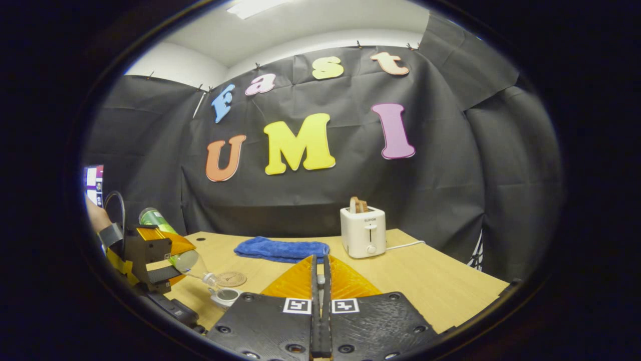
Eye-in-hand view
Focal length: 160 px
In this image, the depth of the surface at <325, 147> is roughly 70.7 cm.
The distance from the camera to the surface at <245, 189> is 75.3 cm.
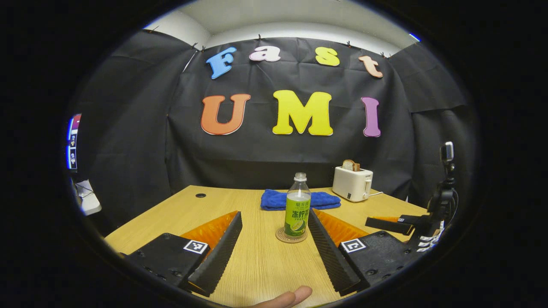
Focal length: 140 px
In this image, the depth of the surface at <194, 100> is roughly 68.4 cm.
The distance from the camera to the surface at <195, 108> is 68.8 cm.
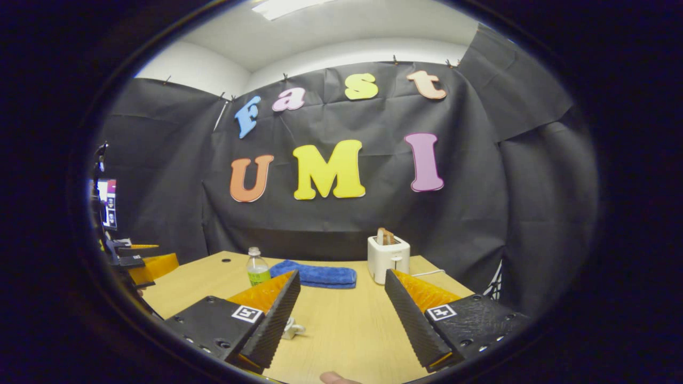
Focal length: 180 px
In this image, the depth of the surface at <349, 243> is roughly 75.5 cm.
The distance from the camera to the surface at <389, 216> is 72.7 cm.
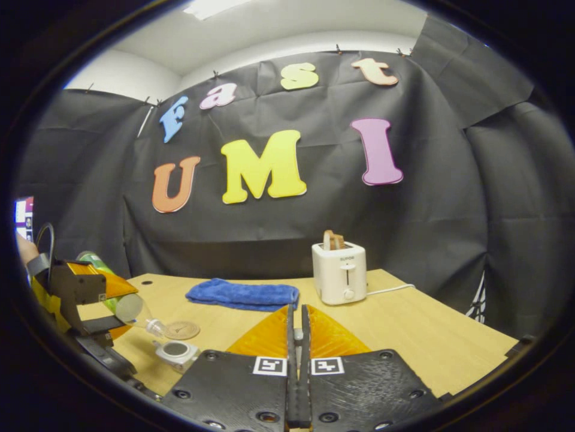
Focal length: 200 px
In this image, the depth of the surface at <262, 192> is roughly 72.6 cm.
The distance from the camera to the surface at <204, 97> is 86.9 cm.
